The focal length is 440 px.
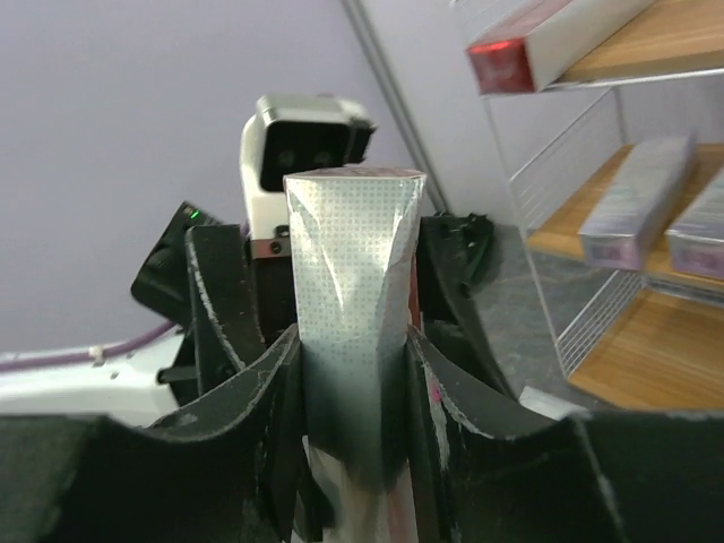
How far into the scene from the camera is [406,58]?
2.680 ft

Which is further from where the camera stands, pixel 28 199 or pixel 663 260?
pixel 28 199

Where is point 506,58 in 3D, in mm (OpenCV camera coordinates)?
(98, -144, 294)

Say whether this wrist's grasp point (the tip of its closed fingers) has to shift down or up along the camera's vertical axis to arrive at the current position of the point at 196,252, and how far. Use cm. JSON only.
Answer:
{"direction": "up", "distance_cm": 2.9}

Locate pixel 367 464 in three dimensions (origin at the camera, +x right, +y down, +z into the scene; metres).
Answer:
(0.002, 0.052, 0.119)

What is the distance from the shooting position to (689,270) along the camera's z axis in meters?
0.326

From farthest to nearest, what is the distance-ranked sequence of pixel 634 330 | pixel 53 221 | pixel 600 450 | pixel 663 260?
1. pixel 53 221
2. pixel 634 330
3. pixel 663 260
4. pixel 600 450

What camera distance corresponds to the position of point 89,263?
26.20 inches

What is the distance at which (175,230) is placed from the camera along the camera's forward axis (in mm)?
260

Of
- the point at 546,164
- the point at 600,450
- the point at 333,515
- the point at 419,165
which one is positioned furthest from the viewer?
the point at 419,165

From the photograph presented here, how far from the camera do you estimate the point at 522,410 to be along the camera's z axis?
3.07 inches

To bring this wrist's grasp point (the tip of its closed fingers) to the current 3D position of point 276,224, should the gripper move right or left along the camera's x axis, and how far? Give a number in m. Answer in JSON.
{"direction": "left", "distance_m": 0.039}

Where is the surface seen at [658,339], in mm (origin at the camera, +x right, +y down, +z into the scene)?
(381, 86, 558)

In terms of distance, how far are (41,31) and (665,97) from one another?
0.789m

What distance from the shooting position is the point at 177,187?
2.342ft

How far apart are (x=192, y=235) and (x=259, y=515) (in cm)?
12.8

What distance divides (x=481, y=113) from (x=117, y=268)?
661 mm

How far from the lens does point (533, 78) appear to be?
292 mm

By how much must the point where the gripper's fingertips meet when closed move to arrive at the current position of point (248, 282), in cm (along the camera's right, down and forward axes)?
(-4.3, -1.7, 3.0)

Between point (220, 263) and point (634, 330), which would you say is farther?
point (634, 330)

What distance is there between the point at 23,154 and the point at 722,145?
0.829 metres

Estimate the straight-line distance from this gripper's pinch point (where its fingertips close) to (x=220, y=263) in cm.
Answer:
6.6

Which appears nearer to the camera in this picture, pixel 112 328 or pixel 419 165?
pixel 112 328

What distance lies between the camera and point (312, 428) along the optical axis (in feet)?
0.413

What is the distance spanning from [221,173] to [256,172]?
580 millimetres

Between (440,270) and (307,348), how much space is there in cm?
10.7

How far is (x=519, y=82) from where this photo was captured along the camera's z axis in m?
0.299
